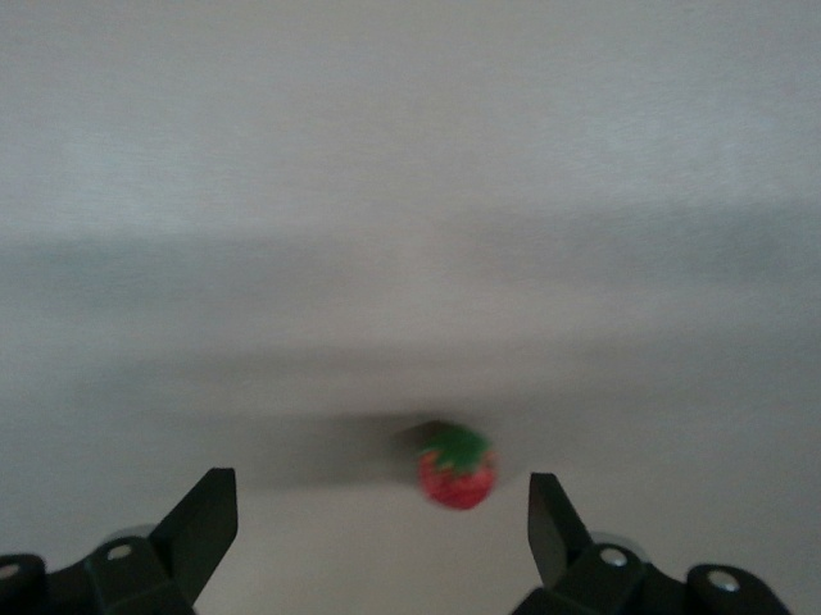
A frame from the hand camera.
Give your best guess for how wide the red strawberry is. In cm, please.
3.0 centimetres
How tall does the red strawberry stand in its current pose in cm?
2.8 centimetres
